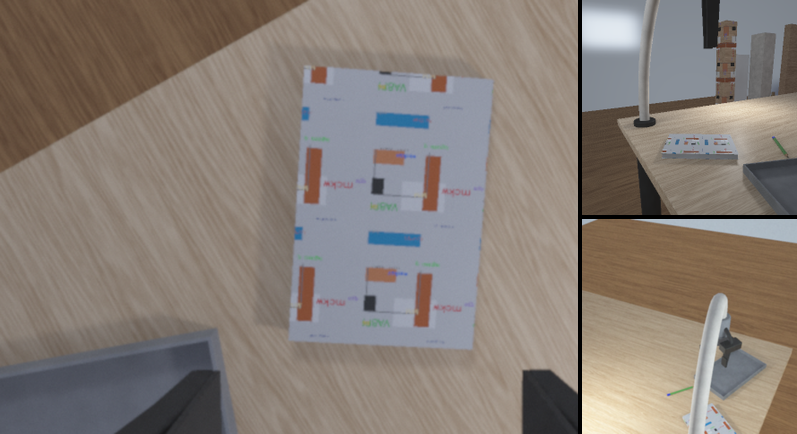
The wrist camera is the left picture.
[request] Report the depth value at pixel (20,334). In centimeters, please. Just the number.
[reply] 44.2
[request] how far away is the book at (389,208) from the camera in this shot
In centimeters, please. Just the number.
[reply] 38.8
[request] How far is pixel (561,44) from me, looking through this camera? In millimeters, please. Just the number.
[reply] 375
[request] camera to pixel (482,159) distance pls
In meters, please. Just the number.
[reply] 0.377
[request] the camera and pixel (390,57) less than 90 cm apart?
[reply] Yep
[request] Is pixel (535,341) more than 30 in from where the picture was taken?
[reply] Nope
